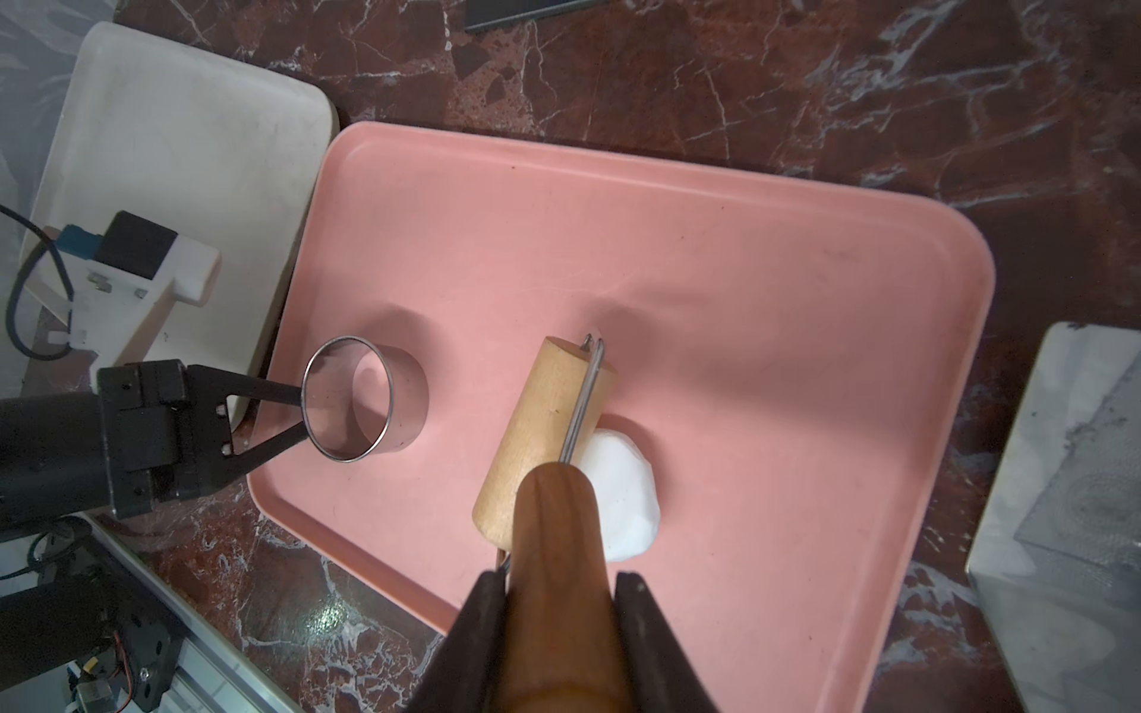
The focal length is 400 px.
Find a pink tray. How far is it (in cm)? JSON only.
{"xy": [786, 305], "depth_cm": 19.3}
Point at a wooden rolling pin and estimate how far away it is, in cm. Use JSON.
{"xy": [529, 447], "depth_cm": 18.2}
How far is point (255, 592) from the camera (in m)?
0.304
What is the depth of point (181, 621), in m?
0.327
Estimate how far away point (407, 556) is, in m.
0.258
